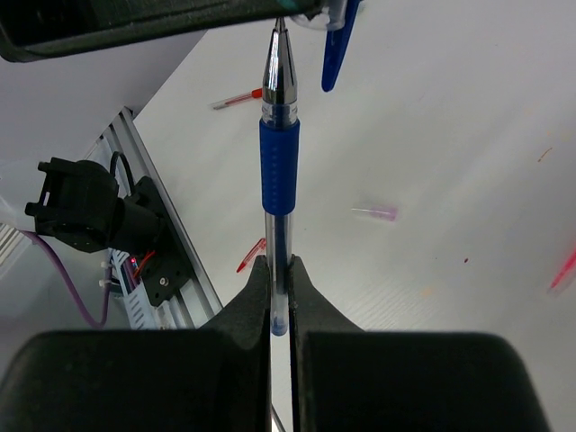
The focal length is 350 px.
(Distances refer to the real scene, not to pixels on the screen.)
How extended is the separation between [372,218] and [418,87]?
0.14 m

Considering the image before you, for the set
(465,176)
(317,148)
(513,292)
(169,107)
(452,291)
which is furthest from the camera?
(169,107)

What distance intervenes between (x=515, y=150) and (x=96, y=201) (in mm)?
393

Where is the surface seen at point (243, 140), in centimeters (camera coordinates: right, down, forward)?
(-5.4, -9.6, 44.6)

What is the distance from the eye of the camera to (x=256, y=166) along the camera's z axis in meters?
0.42

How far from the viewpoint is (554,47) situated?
281 mm

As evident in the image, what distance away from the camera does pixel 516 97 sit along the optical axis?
28.4 cm

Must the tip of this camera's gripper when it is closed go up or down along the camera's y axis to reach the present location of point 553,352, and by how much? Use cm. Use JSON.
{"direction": "down", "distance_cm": 6.6}

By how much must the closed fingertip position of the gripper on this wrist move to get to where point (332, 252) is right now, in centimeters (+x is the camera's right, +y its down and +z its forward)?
(4.5, 1.2, 17.9)

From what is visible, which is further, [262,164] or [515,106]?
[515,106]

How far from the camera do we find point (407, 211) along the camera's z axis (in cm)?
30.3

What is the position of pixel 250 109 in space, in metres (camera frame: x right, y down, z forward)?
(-0.047, -0.140, 0.459)

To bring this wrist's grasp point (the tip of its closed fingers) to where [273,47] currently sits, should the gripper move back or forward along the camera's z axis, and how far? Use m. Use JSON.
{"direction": "back", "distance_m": 0.074}

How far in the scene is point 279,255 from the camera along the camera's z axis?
0.12m

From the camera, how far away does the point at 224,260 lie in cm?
39.8

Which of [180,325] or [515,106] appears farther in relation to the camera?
[180,325]

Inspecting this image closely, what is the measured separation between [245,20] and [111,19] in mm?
36

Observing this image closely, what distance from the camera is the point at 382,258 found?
0.987 feet

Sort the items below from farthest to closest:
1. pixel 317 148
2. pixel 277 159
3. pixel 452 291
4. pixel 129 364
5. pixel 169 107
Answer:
pixel 169 107 → pixel 317 148 → pixel 452 291 → pixel 277 159 → pixel 129 364

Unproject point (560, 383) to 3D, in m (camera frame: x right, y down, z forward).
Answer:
(0.169, 0.103, 0.215)

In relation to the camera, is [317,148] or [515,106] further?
[317,148]

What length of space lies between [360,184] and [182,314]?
0.25m

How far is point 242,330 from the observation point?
77mm

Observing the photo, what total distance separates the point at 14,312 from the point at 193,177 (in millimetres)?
457

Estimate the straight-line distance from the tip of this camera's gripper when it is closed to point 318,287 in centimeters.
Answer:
18.4

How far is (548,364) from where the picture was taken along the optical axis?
0.22 m

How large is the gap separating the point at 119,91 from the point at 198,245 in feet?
1.28
